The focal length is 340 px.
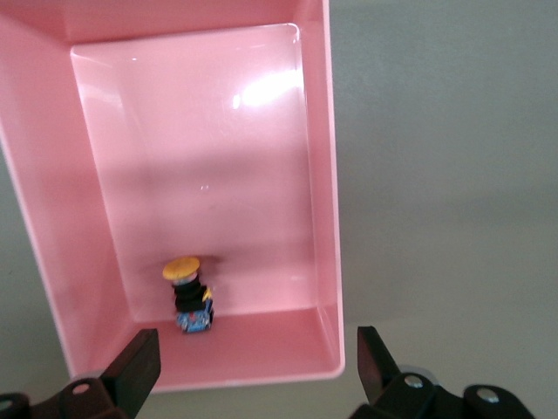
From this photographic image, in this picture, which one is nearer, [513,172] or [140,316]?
[513,172]

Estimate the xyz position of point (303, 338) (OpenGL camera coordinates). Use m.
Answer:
(0.024, -0.131, -0.347)

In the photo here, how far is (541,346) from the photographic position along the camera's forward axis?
411 mm

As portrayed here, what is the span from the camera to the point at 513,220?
367mm

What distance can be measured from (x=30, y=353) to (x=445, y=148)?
531 millimetres

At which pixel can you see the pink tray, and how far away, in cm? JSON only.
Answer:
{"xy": [327, 219], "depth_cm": 28.9}

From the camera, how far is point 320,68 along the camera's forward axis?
0.816ft

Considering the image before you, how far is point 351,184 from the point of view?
354 mm

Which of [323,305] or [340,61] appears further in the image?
[323,305]

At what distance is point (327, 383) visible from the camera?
1.384 ft

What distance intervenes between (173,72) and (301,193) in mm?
172

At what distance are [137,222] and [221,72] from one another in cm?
17.9

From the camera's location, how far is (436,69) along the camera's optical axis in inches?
12.78

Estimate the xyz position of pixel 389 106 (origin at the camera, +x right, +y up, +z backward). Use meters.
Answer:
(0.107, 0.104, -0.333)

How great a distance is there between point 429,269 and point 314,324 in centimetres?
14.5

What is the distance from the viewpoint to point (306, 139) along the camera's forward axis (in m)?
0.339

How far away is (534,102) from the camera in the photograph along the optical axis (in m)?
0.334
